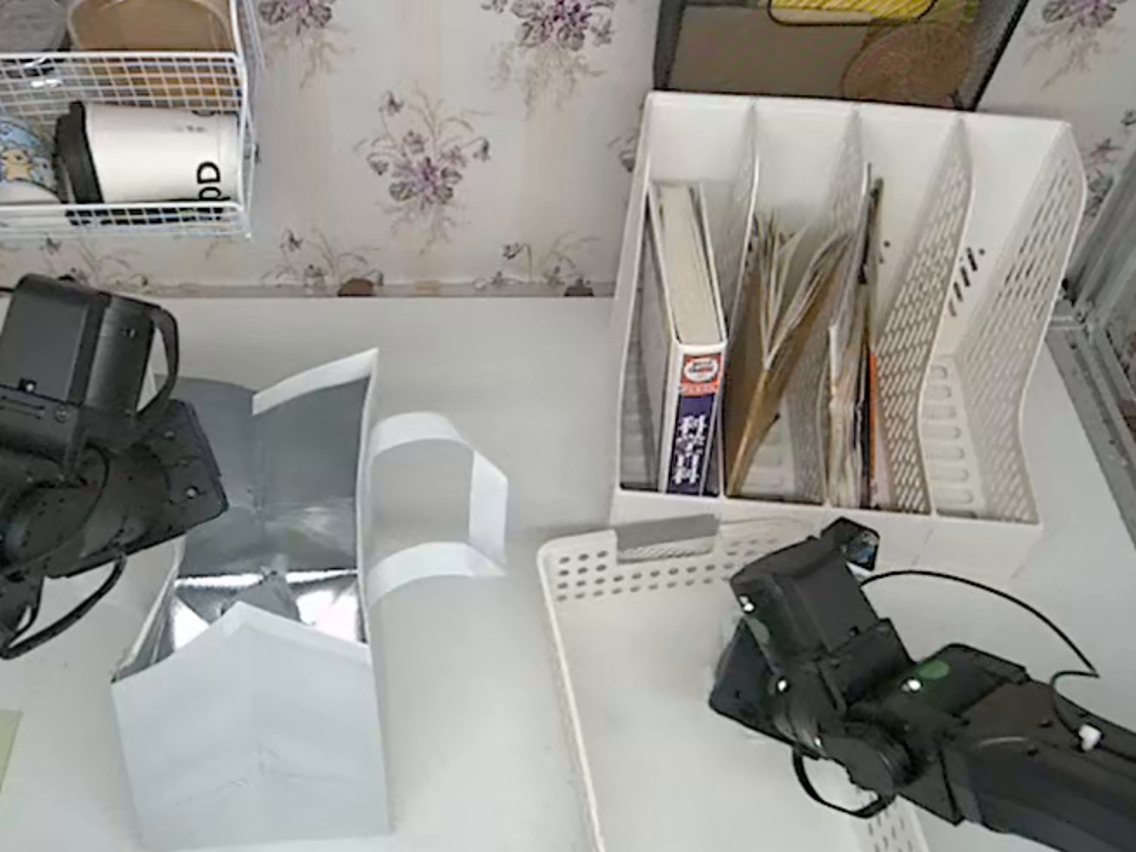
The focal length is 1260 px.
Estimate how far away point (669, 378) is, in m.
0.879
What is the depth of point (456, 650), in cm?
97.7
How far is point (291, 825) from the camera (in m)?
0.872
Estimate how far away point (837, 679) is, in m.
0.680
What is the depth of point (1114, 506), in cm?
107.5
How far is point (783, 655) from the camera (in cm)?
70.7
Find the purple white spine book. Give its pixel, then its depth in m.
(686, 258), 0.908 m
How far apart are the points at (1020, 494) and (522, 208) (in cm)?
50.1
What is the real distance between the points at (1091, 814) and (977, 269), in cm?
64.5
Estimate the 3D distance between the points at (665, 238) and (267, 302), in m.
0.472
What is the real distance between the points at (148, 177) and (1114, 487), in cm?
84.9
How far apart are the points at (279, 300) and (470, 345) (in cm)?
19.4
